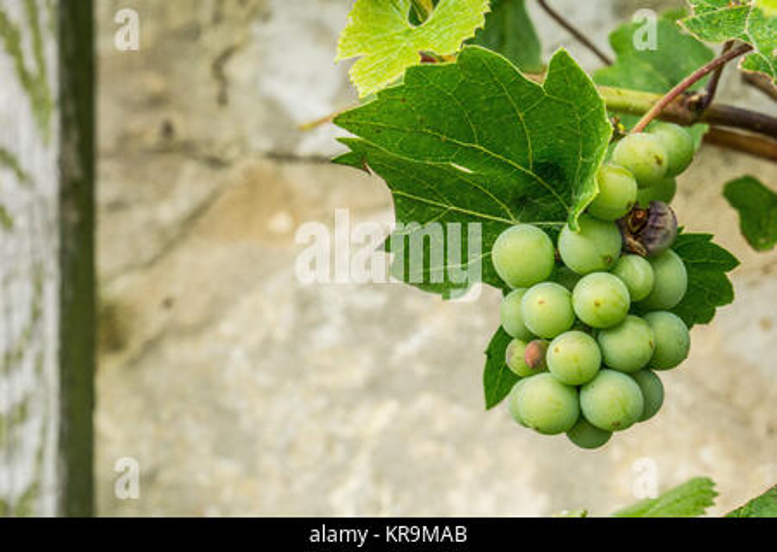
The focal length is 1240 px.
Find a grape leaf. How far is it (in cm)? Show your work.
Position in the image: (480, 150)
Opposite edges: (335, 161), (608, 126)
Apparent size = √((608 − 335)² + (161 − 126)²) = 275 px
Actual size ≈ 6.3 cm
Depth = focal length × actual size / apparent size = 1240 × 6.3 / 275 = 28.4 cm
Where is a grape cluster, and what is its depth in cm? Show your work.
Position in the image: (600, 299)
Opposite edges: (555, 433), (658, 123)
Apparent size = √((658 − 555)² + (433 − 123)²) = 327 px
Actual size ≈ 7.4 cm
Depth = focal length × actual size / apparent size = 1240 × 7.4 / 327 = 28.1 cm
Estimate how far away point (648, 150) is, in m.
0.279
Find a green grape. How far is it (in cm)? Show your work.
Position in the image: (524, 256)
Opposite edges: (491, 252), (555, 257)
Apparent size = √((555 − 491)² + (257 − 252)²) = 64 px
Actual size ≈ 1.4 cm
Depth = focal length × actual size / apparent size = 1240 × 1.4 / 64 = 27.1 cm
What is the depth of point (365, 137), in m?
0.285
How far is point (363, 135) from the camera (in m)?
0.284
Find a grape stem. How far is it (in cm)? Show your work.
Position in the image: (688, 85)
Opposite edges: (632, 130), (750, 45)
Apparent size = √((750 − 632)² + (130 − 45)²) = 145 px
Actual size ≈ 3.5 cm
Depth = focal length × actual size / apparent size = 1240 × 3.5 / 145 = 29.9 cm
